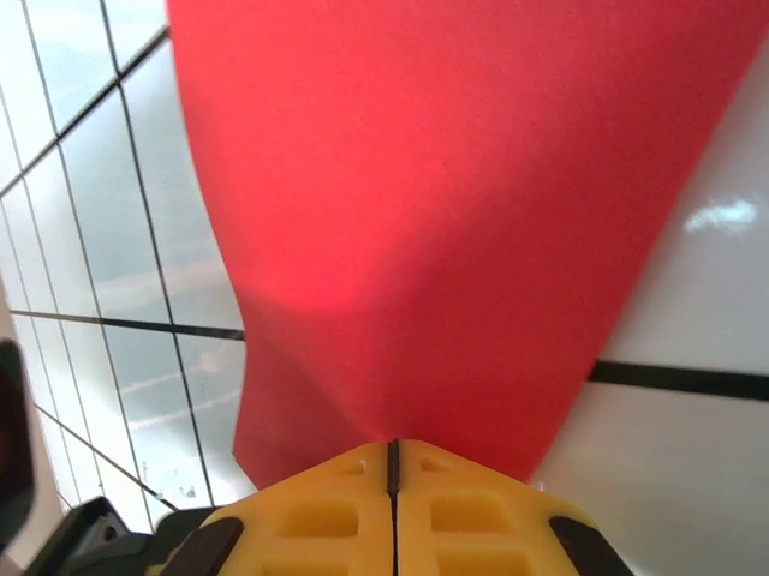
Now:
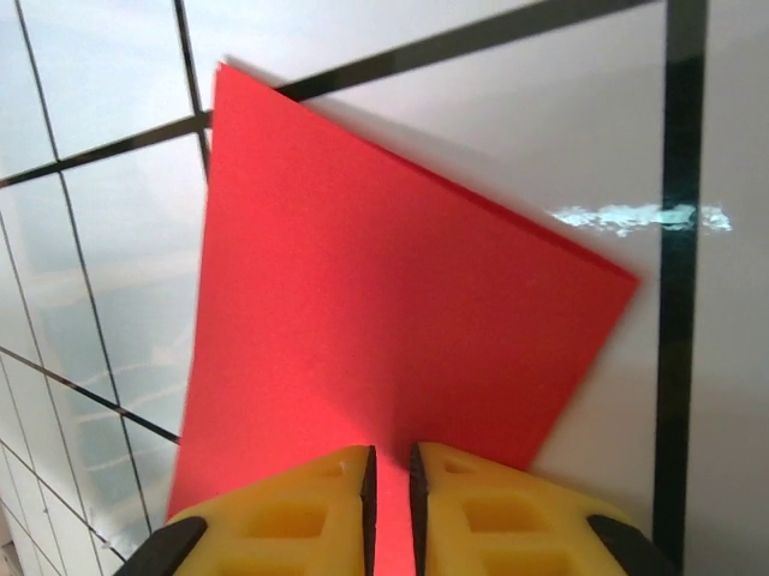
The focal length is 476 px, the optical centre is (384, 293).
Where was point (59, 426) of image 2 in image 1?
[114, 378]
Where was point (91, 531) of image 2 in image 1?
[144, 487]
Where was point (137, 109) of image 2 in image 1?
out of view
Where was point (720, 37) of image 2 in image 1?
out of view
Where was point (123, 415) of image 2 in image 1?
[175, 333]
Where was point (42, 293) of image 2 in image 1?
[101, 231]
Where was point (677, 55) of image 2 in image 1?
out of view
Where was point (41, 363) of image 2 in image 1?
[98, 312]
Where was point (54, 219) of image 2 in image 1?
[114, 140]
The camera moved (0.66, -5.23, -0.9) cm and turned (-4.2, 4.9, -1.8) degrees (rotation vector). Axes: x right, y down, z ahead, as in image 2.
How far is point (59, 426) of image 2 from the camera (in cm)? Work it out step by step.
Same point in image 1: (114, 378)
Lens distortion: small
Without the rotation = (114, 378) rotated by (4.2, -4.9, 1.8) degrees = (58, 337)
Shift in y = 337 - 426 = -89 px
Pixels from centre = 337 - 293 = 44 px
Depth = (focal length · move down - pixels from centre · move ahead) / shift = (476 · (-5.23) - 44 · (-0.9)) / (-89) = (-2489.48 - (-39.6)) / (-89) = -2449.88 / (-89) = 27.5 cm
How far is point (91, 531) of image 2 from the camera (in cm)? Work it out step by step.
Same point in image 1: (144, 487)
Lens distortion: small
Without the rotation = (144, 487) rotated by (4.2, -4.9, 1.8) degrees = (92, 447)
Shift in y = 447 - 531 = -84 px
Pixels from centre = 447 - 293 = 154 px
Depth = (focal length · move down - pixels from centre · move ahead) / shift = (476 · (-5.23) - 154 · (-0.9)) / (-84) = (-2489.48 - (-138.6)) / (-84) = -2350.88 / (-84) = 28.0 cm
